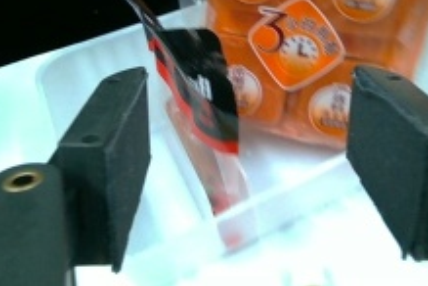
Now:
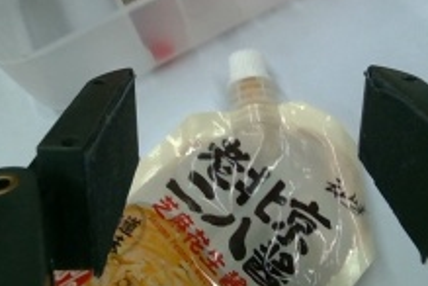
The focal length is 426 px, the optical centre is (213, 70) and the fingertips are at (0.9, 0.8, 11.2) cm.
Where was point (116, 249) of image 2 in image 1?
out of view
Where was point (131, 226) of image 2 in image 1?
out of view
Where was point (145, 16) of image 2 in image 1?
[228, 222]
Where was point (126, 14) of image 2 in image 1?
[214, 223]
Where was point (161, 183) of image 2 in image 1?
out of view
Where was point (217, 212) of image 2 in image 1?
out of view
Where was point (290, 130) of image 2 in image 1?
out of view
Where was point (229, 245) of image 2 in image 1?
out of view
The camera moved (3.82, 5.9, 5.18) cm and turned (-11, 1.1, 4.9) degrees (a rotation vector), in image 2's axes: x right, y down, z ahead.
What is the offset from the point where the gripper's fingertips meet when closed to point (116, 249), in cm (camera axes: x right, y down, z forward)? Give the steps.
In image 1: out of view, so can't triangulate
Depth: about 14.9 cm
Right of the camera = (x - centre x) * depth / focal length = (116 - 213) * 14.9 / 426 = -3.4 cm
Down from the camera = (y - centre y) * depth / focal length = (249 - 70) * 14.9 / 426 = 6.3 cm
Offset = (right, down, depth) - fingertips = (-3.4, 6.3, 14.9) - (0.9, 0.8, 11.2) = (-4.3, 5.5, 3.7) cm
If I closed now, would that point be between the fingertips? no
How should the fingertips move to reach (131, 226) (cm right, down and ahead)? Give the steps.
In image 1: out of view, so can't triangulate
Depth: about 15.6 cm
Right of the camera = (x - centre x) * depth / focal length = (131 - 213) * 15.6 / 426 = -3.0 cm
Down from the camera = (y - centre y) * depth / focal length = (226 - 70) * 15.6 / 426 = 5.7 cm
Offset = (right, down, depth) - fingertips = (-3.0, 5.7, 15.6) - (0.9, 0.8, 11.2) = (-3.9, 4.9, 4.4) cm
If I closed now, would that point be between the fingertips? no
